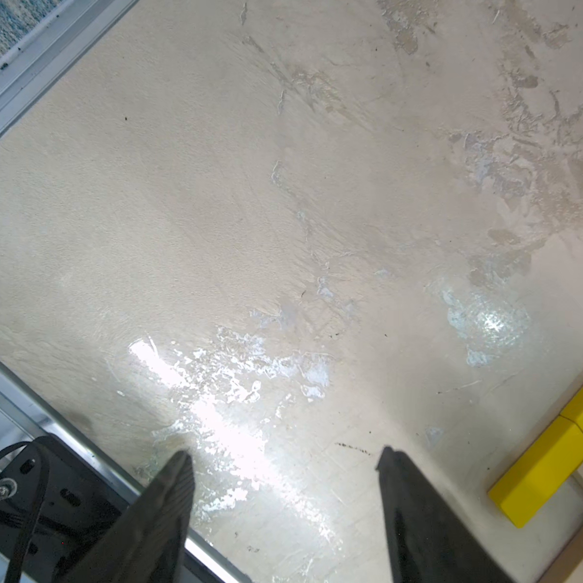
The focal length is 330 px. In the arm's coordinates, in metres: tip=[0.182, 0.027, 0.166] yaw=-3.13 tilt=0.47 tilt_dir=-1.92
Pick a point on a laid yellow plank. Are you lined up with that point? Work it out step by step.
Laid yellow plank: at (559, 450)
Where the gripper would land: (262, 349)
Gap right in the picture: about 0.242 m
Gap up in the picture: about -0.084 m
Picture right, in the arm's axes = (cos(yaw), sin(yaw)) = (cos(-3.13), sin(-3.13)) = (-1.000, -0.012)
Picture up, in the arm's axes = (-sin(yaw), cos(yaw)) = (0.012, -1.000)
Move = gap right * picture right + gap up * picture up = 0.242 * (-1.000, -0.012) + (-0.084) * (0.012, -1.000) = (-0.243, 0.081) m
New position = tip + move = (0.182, 0.027) + (-0.243, 0.081) = (-0.061, 0.108) m
Length of the move = sqrt((-0.243)^2 + 0.081^2) = 0.256 m
Lined up (within 0.02 m)? 0.256 >= 0.02, so no
